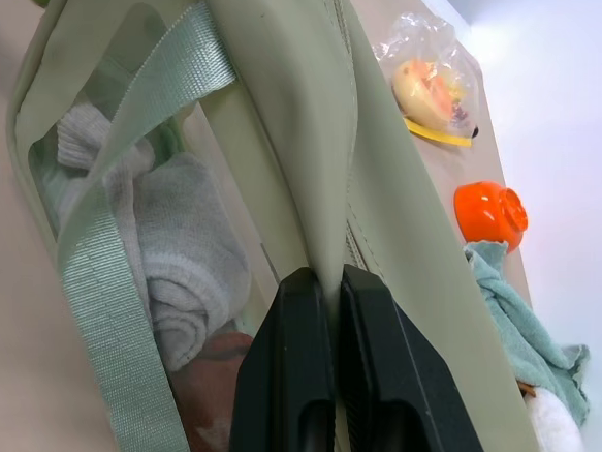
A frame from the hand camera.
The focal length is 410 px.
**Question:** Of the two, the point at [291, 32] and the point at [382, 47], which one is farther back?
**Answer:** The point at [382, 47].

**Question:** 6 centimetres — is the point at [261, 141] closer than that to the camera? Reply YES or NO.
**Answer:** NO.

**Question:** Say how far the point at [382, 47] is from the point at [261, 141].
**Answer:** Roughly 44 centimetres.

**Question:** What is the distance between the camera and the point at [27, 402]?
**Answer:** Roughly 17 centimetres.

